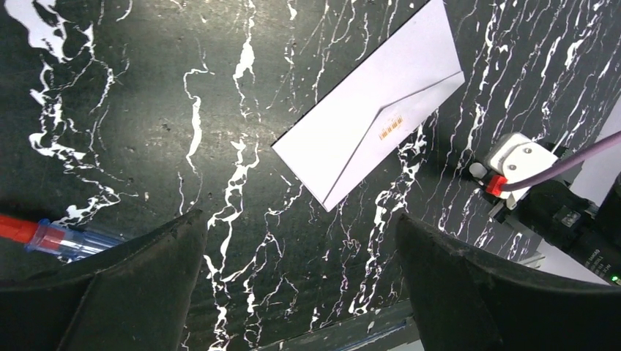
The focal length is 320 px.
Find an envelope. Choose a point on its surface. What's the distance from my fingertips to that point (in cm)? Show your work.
Where the fingertips would meet: pixel (299, 216), depth ~ 14.9 cm
Envelope: pixel (384, 99), depth ~ 32.3 cm
Forward = object depth - fingertip depth = 32.3 - 14.9 = 17.4 cm
Right of the fingertips ~ 8.4 cm
Down from the fingertips ~ -9.9 cm
Total distance = sqrt(forward**2 + right**2 + down**2) = sqrt(17.4**2 + 8.4**2 + (-9.9)**2) = 21.7 cm
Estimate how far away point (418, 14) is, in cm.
30.0
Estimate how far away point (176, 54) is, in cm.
22.2
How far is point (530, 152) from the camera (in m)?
0.292
